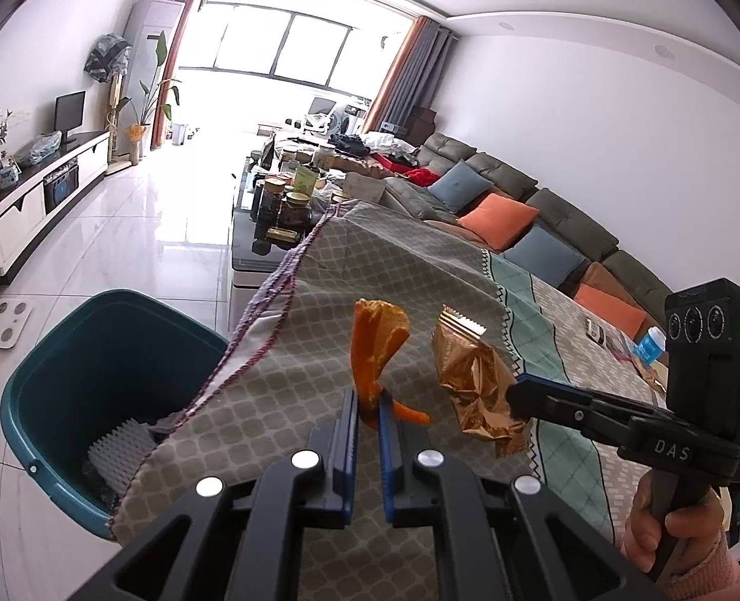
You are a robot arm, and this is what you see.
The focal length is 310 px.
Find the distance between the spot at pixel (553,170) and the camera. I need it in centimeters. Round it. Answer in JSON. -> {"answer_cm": 177}
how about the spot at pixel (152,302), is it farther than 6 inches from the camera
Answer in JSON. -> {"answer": true}
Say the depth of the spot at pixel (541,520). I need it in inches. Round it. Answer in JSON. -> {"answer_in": 2}
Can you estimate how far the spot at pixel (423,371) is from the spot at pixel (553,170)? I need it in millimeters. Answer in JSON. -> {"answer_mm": 2219}
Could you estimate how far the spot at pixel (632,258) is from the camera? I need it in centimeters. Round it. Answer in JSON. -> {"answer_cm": 118}
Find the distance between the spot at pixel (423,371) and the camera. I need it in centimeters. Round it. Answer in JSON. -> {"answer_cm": 20}
